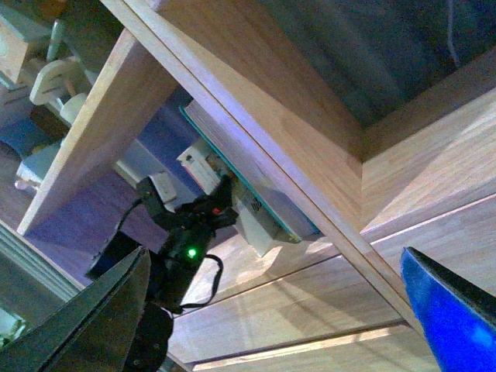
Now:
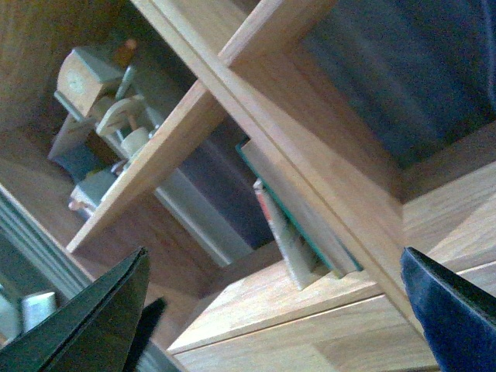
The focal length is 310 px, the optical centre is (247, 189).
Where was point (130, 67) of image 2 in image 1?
[57, 21]
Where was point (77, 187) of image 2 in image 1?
[23, 164]
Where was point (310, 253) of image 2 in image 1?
[270, 218]
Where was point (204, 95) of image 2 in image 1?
[135, 47]
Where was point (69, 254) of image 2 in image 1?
[21, 237]
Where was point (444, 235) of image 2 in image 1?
[399, 190]
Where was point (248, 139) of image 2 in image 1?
[191, 98]
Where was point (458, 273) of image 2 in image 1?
[411, 227]
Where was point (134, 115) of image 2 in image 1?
[71, 79]
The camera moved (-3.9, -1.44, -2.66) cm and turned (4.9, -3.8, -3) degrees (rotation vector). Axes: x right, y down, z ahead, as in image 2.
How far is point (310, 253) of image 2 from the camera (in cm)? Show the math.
In image 1: (270, 218)
Lens distortion: small
Without the rotation = (270, 218) rotated by (-4.9, 3.8, 3) degrees = (289, 247)
Parallax in x = 289 - 310 = -21 px
Pixels from centre = 289 - 247 = 42 px
Depth = (focal length × move right - pixels from centre × move ahead) / parallax = (310 × (-3.9) - 42 × (-2.66)) / (-21) = (-1209 - (-111.72)) / (-21) = -1097.28 / (-21) = 52.3 cm
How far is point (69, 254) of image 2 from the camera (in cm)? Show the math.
In image 1: (21, 237)
Lens distortion: small
Without the rotation = (21, 237) rotated by (-4.9, 3.8, 3) degrees = (45, 251)
Parallax in x = 45 - 69 = -24 px
Pixels from centre = 45 - 247 = -202 px
Depth = (focal length × move right - pixels from centre × move ahead) / parallax = (310 × (-3.9) - (-202) × (-2.66)) / (-24) = (-1209 - 537.32) / (-24) = -1746.32 / (-24) = 72.8 cm
